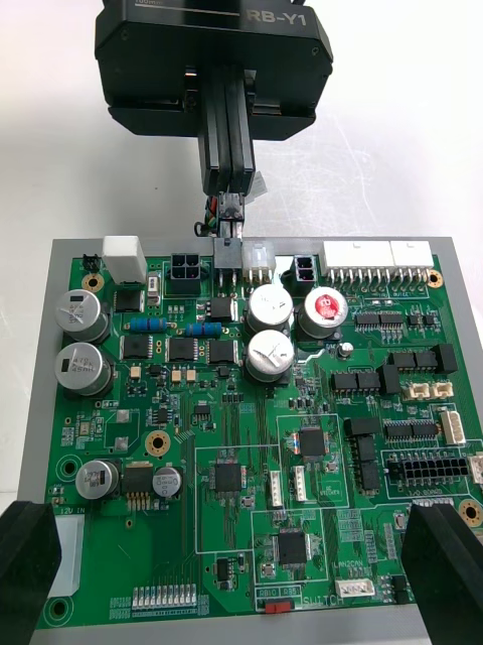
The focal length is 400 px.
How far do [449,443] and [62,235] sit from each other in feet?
1.12

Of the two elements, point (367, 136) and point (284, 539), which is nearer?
point (284, 539)

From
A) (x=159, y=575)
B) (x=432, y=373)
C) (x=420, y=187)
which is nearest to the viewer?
(x=159, y=575)

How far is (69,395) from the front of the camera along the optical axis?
157 mm

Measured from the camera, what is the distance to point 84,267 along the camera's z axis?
0.18 meters

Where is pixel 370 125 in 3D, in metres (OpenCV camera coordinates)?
(0.148, -0.218, 0.432)

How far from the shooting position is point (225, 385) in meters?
0.16

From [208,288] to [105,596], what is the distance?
122mm

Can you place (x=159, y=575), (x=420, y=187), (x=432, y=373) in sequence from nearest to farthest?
(x=159, y=575)
(x=432, y=373)
(x=420, y=187)

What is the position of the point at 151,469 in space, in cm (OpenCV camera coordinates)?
(-3.1, 5.4, 14.6)

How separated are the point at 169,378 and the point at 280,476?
0.06 metres

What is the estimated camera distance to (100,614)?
0.13 metres

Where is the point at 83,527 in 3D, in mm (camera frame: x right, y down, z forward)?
(-54, 72, 139)

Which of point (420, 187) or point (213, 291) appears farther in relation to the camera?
point (420, 187)

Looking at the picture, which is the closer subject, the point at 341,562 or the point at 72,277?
the point at 341,562

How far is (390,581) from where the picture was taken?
14.0 cm

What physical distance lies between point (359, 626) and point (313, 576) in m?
0.02

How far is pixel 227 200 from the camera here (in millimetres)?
186

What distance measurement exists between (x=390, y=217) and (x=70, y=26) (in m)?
0.43

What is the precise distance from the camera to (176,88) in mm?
206

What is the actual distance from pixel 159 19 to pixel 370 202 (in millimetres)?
277

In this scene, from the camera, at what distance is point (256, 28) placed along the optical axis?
0.600 feet

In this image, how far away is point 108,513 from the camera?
14.2 centimetres
